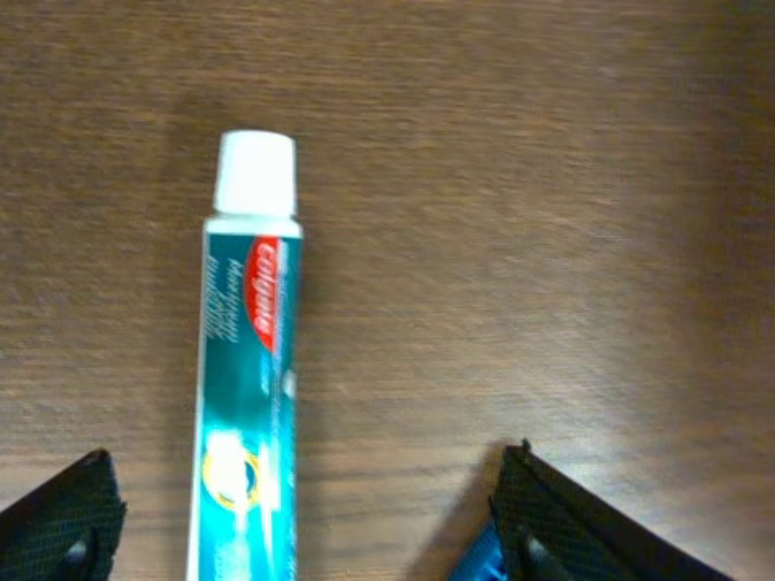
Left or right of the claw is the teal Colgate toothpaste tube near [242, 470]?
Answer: left
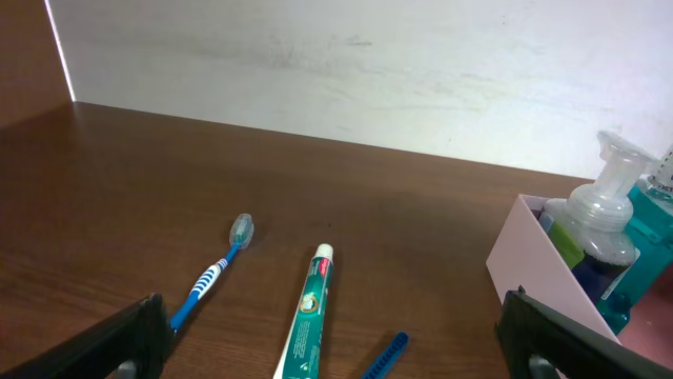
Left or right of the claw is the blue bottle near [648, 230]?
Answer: right
